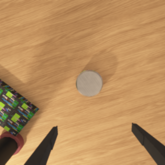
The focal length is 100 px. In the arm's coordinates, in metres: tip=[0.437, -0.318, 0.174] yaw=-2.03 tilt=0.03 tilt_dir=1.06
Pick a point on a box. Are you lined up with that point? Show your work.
Box: at (4, 105)
Where the gripper would land: (88, 85)
Offset right in the image ≈ -0.276 m
Offset up in the image ≈ -0.063 m
Image right, in the arm's axes = (cos(yaw), sin(yaw)) = (cos(-2.03), sin(-2.03)) = (-0.443, -0.896)
Image up, in the arm's axes = (-sin(yaw), cos(yaw)) = (0.896, -0.443)
Move = offset right × image right + offset up × image up = -0.276 × (-0.443, -0.896) + (-0.063) × (0.896, -0.443) = (0.066, 0.275) m
Target = tip + move = (0.437, -0.318) + (0.066, 0.275) = (0.503, -0.043) m
Length of the move = √(0.066² + 0.275²) = 0.283 m
Lined up (within 0.02 m)? 0.283 ≥ 0.02, so no
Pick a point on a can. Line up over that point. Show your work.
Can: at (89, 83)
Where the gripper would land: (88, 85)
Offset right in the image ≈ 0.003 m
Offset up in the image ≈ 0.006 m
Image right, in the arm's axes = (cos(yaw), sin(yaw)) = (cos(-2.03), sin(-2.03)) = (-0.443, -0.896)
Image up, in the arm's axes = (-sin(yaw), cos(yaw)) = (0.896, -0.443)
Move = offset right × image right + offset up × image up = 0.003 × (-0.443, -0.896) + 0.006 × (0.896, -0.443) = (0.004, -0.005) m
Target = tip + move = (0.437, -0.318) + (0.004, -0.005) = (0.441, -0.323) m
Length of the move = √(0.004² + (-0.005)²) = 0.006 m
Lined up already (within 0.02 m)? 0.006 < 0.02, so yes
